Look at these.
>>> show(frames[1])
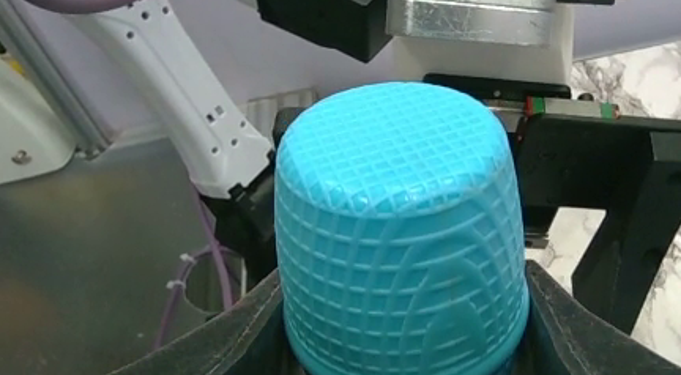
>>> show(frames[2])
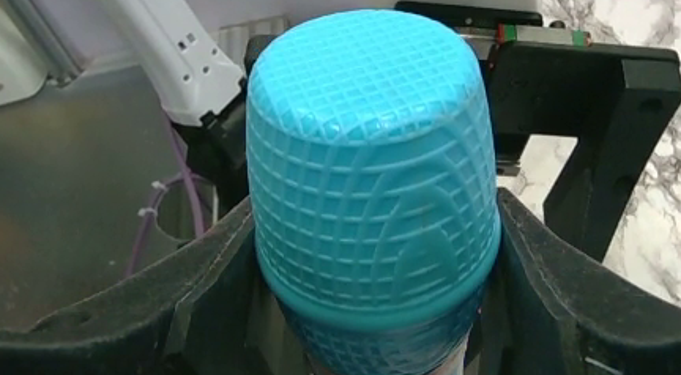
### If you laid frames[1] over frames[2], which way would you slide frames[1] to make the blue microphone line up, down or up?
up

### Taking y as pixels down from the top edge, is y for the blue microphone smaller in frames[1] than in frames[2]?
no

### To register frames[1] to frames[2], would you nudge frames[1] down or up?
up

